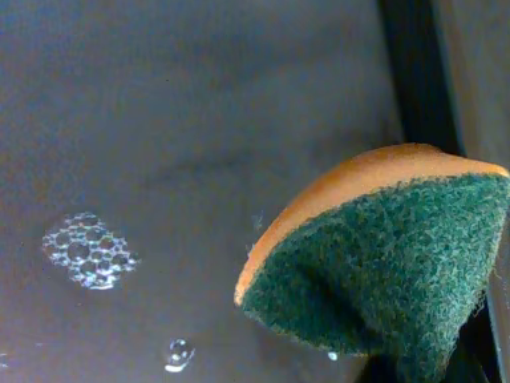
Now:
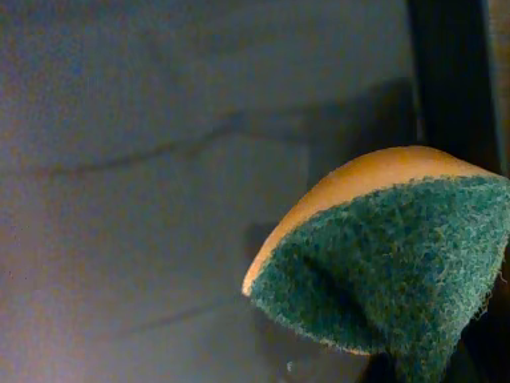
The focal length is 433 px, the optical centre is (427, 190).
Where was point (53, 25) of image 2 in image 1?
out of view
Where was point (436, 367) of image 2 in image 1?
on the gripper
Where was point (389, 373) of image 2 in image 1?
on the gripper
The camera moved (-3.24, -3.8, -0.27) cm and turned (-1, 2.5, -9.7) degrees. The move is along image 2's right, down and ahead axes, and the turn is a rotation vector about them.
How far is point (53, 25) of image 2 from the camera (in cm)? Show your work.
Match in image 1: out of view, so can't triangulate
Depth by eye ≈ 10.2 cm
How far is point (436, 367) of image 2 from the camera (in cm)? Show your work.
Match in image 1: it moves with the camera, so can't triangulate
Depth by eye ≈ 6.9 cm
